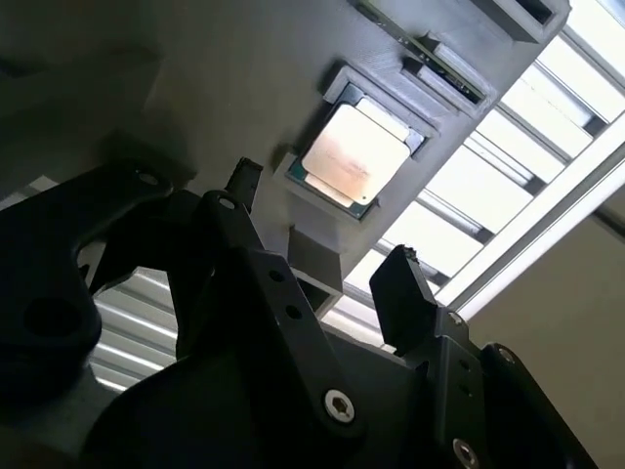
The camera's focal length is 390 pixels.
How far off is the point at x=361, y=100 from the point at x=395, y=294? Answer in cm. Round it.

9

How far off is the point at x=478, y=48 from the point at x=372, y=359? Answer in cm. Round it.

15

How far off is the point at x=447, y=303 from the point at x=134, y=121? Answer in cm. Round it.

22

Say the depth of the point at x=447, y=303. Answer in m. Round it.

0.26

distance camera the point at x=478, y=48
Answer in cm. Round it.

17

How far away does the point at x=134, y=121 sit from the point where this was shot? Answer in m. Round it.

0.19

